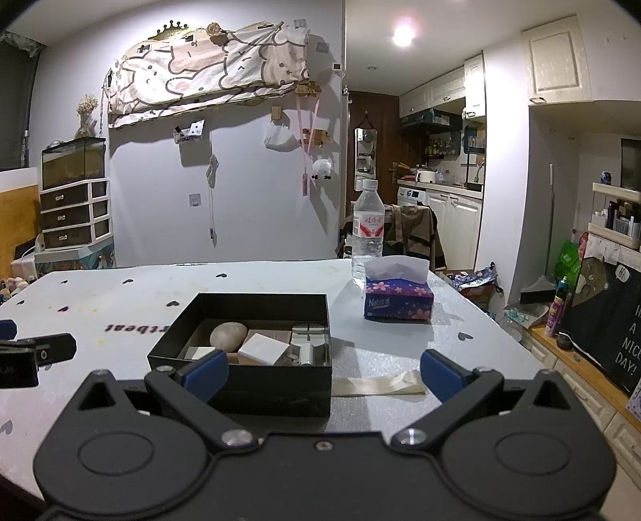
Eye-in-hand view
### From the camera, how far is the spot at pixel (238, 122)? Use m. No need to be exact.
1.11 m

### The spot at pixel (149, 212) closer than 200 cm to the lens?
yep

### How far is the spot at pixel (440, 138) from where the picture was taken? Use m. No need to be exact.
2.88 m

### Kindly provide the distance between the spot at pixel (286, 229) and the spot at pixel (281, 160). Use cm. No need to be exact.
31 cm

